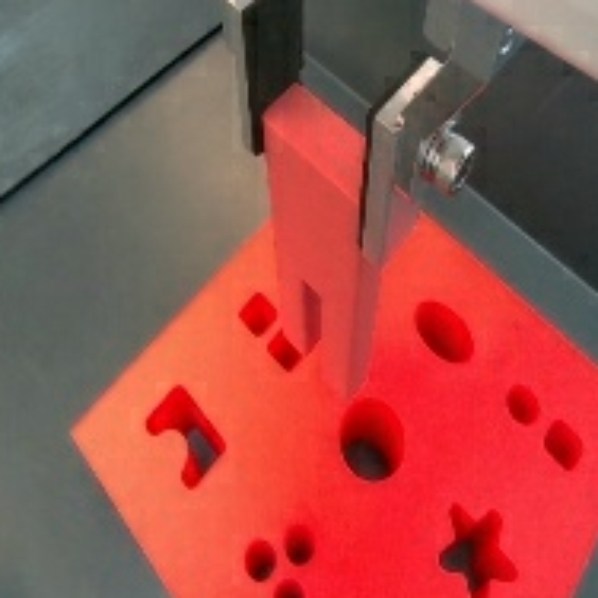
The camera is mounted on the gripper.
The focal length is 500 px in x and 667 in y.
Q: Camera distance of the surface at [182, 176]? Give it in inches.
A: 16.3 inches
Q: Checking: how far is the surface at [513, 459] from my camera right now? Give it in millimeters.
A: 268 millimeters
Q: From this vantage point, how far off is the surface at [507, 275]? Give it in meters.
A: 0.375 meters
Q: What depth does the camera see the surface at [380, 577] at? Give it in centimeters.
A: 24.4 centimeters
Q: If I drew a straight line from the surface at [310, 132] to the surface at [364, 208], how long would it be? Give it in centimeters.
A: 2.9 centimeters
